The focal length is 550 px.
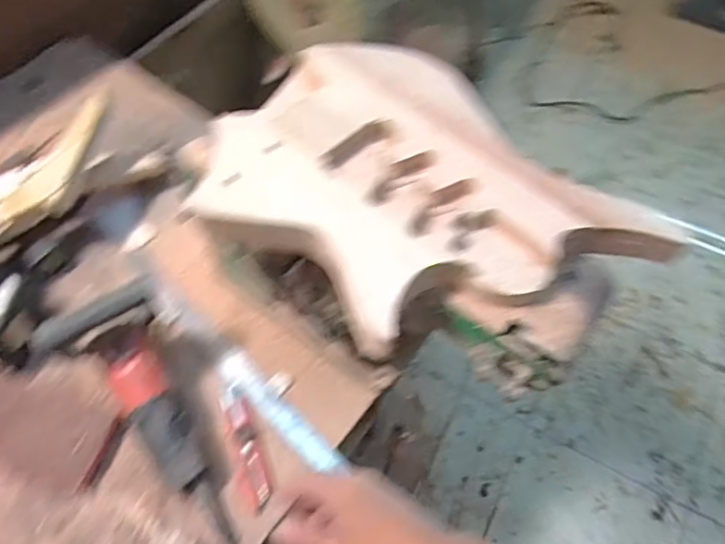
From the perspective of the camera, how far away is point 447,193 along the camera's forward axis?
50.2 cm

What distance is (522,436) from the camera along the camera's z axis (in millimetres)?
1389

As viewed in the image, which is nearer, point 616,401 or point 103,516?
point 103,516

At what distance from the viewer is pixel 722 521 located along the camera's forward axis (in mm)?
1303

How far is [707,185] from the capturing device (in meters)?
1.748

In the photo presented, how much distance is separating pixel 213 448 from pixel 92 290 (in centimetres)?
29.4

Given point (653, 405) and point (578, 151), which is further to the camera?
point (578, 151)

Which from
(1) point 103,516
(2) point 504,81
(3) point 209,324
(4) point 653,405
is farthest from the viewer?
(2) point 504,81

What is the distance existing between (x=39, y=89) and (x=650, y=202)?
171.7cm

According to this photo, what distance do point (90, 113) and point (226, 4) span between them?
655 millimetres

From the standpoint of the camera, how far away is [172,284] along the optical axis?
0.768m

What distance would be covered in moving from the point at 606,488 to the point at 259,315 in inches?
40.38

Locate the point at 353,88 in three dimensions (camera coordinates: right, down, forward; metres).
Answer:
(-0.010, -0.188, 0.560)

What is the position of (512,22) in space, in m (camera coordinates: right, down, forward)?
(0.564, -0.942, 2.075)

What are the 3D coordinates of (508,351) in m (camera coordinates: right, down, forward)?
(0.124, 0.068, 0.480)

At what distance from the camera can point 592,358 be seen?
147.9 centimetres

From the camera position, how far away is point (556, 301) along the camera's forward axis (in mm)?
489

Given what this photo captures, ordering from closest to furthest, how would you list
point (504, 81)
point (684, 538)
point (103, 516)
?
point (103, 516) → point (684, 538) → point (504, 81)

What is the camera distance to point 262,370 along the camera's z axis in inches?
28.87

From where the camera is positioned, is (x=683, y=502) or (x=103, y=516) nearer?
(x=103, y=516)

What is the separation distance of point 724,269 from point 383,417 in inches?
43.78

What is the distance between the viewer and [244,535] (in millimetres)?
631

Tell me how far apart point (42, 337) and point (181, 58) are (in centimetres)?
93.8
